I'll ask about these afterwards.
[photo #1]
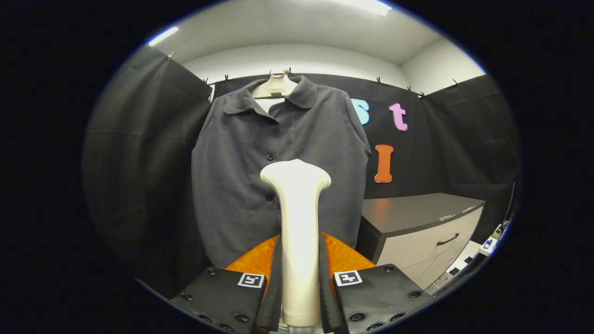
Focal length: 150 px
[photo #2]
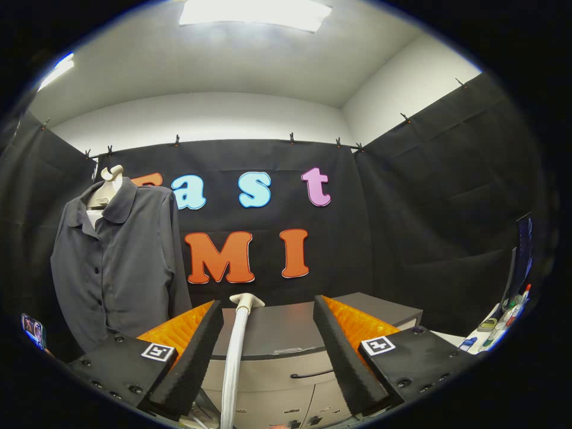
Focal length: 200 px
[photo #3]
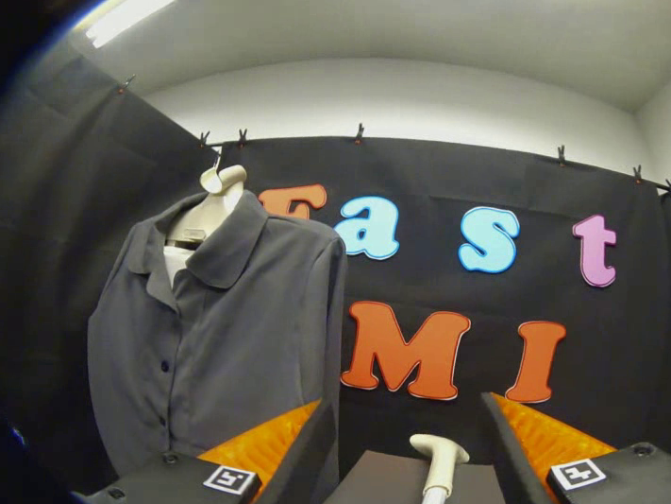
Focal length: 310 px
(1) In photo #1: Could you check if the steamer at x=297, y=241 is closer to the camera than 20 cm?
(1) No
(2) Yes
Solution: 2
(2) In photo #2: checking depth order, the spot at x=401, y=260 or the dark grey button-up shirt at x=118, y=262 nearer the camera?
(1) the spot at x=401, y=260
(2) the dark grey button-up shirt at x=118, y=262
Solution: 2
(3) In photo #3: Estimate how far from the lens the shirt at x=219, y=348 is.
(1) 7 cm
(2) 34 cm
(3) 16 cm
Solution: 2
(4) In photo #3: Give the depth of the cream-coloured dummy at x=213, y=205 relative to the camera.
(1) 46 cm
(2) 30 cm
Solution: 1
